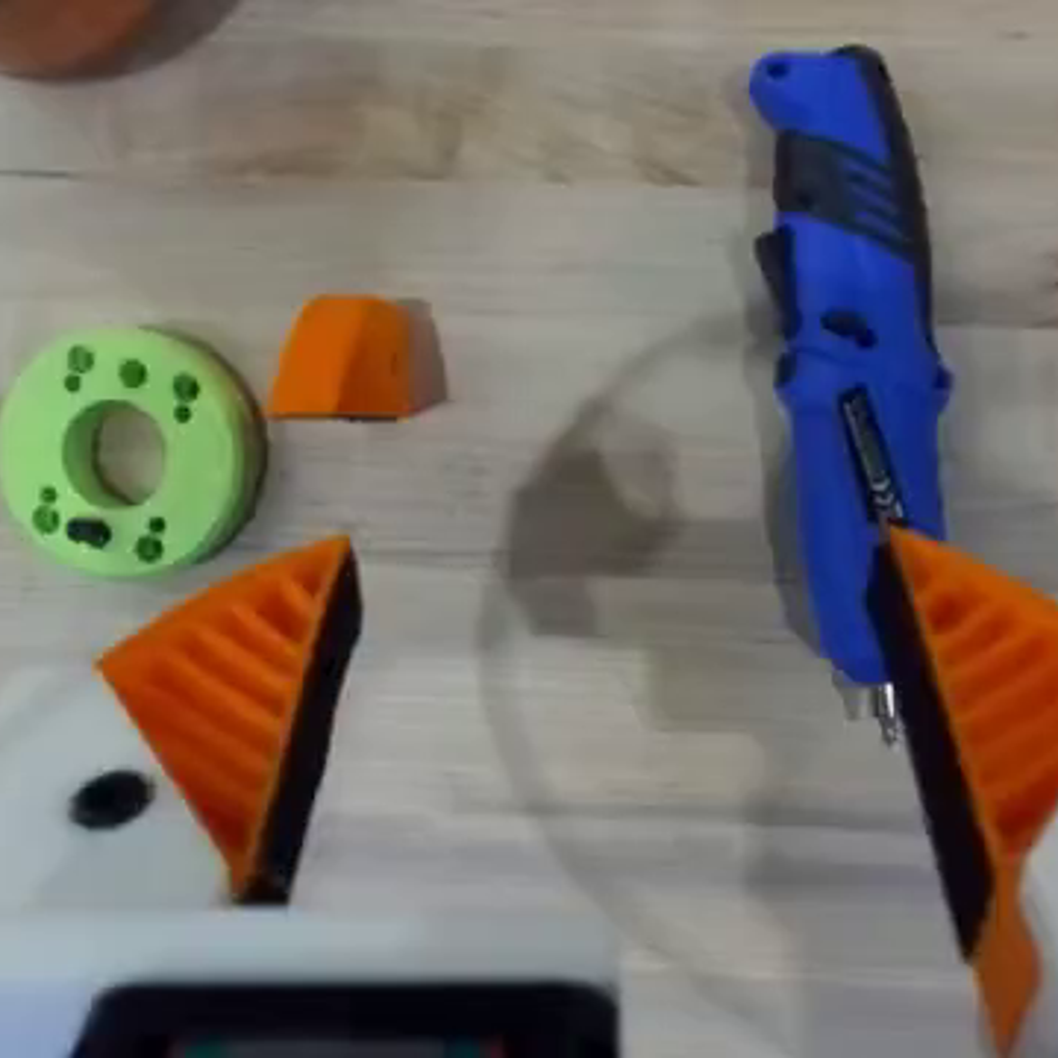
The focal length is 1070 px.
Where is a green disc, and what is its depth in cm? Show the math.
Pixel: (98, 371)
Endpoints: (129, 330), (129, 574)
Apparent size = 574 - 330 = 244 px
Real size ≈ 8.4 cm
Depth = focal length * real size / apparent size = 1070 * 8.4 / 244 = 36.8 cm
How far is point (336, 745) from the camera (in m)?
0.397
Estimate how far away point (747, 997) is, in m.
0.395
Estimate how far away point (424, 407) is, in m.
0.385
